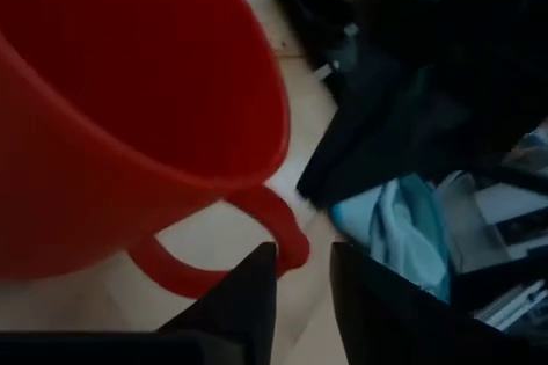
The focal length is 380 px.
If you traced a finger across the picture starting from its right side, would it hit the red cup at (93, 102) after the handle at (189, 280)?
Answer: yes
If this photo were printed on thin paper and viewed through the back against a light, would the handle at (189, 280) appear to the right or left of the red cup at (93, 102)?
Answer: left
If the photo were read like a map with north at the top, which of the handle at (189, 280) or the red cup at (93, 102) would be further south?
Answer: the handle
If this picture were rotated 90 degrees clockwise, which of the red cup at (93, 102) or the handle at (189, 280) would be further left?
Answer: the handle
